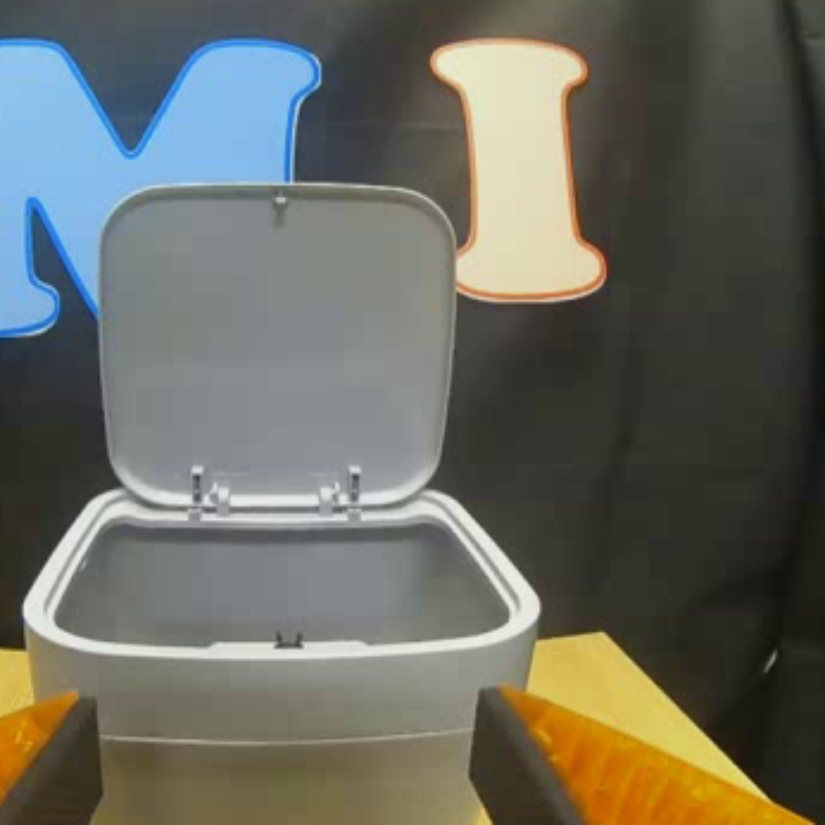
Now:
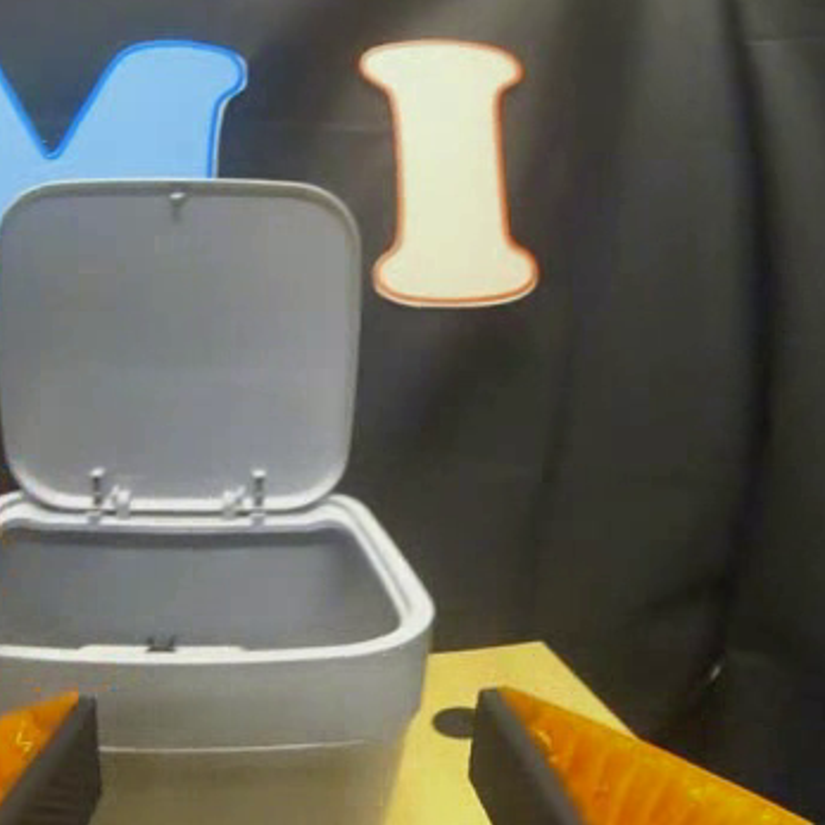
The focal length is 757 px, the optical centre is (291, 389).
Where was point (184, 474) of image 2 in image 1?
[282, 471]
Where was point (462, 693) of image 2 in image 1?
[529, 681]
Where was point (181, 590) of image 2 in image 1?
[282, 585]
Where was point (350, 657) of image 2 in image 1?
[459, 650]
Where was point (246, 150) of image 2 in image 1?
[321, 148]
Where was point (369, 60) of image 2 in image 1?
[440, 59]
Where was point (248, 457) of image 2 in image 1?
[344, 455]
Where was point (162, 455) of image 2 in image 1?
[262, 453]
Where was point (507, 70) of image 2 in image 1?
[573, 68]
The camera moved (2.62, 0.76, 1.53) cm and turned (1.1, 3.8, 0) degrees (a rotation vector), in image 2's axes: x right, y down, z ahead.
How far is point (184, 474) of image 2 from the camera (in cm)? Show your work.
Match in image 1: (282, 471)
Lens distortion: too large to triangulate
Depth ≈ 42.9 cm
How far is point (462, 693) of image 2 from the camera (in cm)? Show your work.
Match in image 1: (529, 681)
Lens distortion: too large to triangulate
Depth ≈ 66.2 cm
